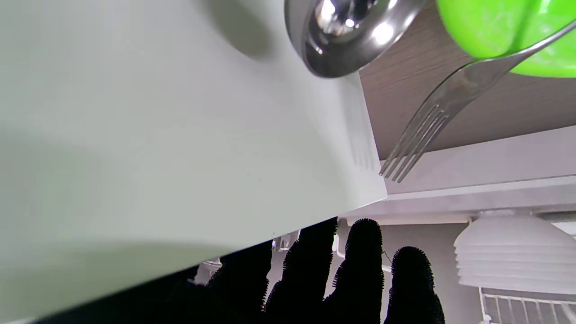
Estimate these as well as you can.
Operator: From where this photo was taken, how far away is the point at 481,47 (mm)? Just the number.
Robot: 77
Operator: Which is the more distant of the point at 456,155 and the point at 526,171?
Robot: point at 456,155
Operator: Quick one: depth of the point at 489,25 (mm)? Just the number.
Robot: 73
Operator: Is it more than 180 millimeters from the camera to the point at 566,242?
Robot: yes
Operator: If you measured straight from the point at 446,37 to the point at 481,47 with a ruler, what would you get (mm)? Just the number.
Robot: 87
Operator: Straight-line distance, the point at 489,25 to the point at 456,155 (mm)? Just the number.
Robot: 309
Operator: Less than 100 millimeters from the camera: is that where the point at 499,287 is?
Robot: no
